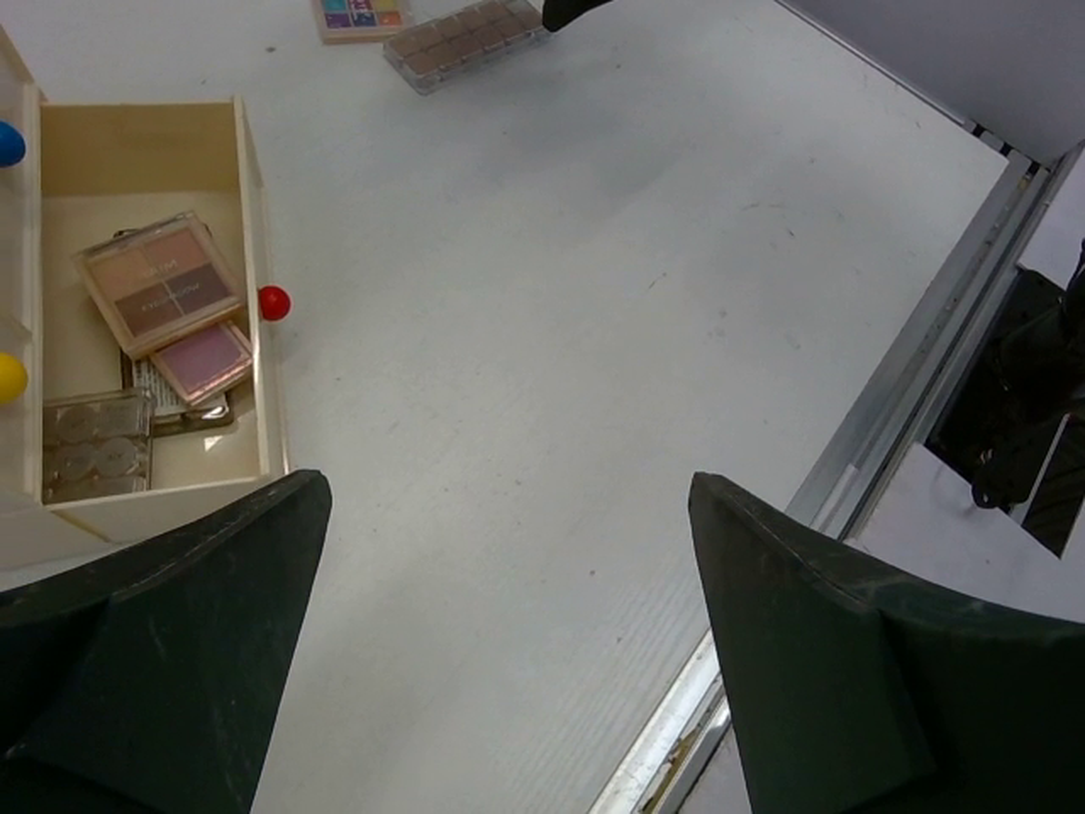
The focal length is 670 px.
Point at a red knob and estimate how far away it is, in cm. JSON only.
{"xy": [273, 297], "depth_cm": 35.5}
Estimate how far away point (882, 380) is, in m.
0.458
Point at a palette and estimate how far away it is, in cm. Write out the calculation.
Location: (160, 280)
Endpoints: (100, 310), (219, 253)
Span in pixels = √((219 − 100)² + (310 − 253)²) = 132 px
Physical span ≈ 6.7 cm
Depth = focal length × physical span ÷ span in pixels = 670 × 6.7 ÷ 132 = 34.0 cm
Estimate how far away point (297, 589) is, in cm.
13.4
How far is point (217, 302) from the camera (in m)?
0.357
